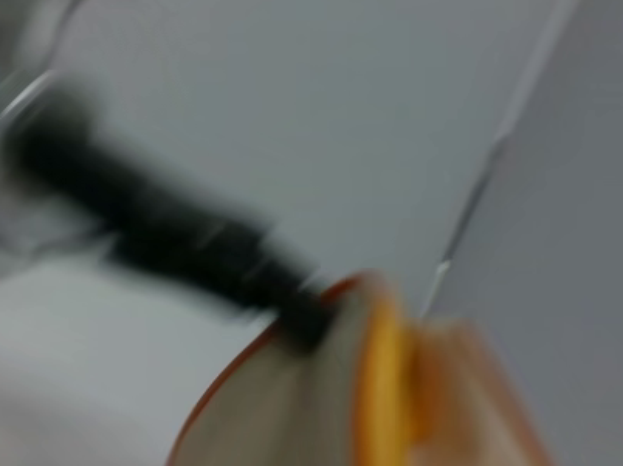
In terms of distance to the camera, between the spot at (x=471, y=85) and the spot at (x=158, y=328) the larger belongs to the spot at (x=471, y=85).
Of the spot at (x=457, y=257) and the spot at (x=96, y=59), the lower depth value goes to the spot at (x=96, y=59).
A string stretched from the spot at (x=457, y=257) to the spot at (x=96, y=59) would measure forty-one centimetres.
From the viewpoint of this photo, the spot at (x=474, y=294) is ninety-two centimetres away.
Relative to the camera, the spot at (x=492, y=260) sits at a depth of ninety-one centimetres.
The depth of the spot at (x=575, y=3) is ninety centimetres.
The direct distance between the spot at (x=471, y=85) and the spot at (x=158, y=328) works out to thirty-nine centimetres.
